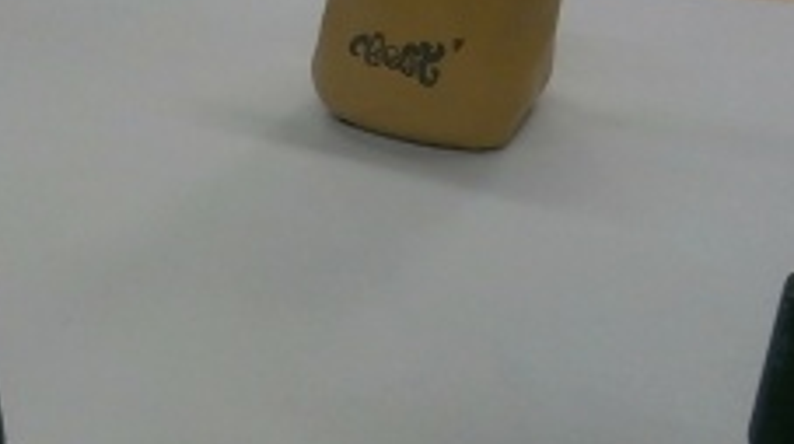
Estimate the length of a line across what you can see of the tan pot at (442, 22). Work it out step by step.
Actual size ≈ 7.3 cm
Edge pixels: (327, 3), (552, 30)
Size in pixels = √((552 − 327)² + (30 − 3)²) = 227 px
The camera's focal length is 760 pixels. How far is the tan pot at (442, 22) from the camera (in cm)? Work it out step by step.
Depth = focal length × actual size ÷ size in pixels = 760 × 7.3 ÷ 227 = 24.4 cm
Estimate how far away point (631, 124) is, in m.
0.27
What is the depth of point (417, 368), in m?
0.18
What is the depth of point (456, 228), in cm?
22.5
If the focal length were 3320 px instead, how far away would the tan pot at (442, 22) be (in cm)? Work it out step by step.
Depth = focal length × actual size ÷ size in pixels = 3320 × 7.3 ÷ 227 = 106.8 cm
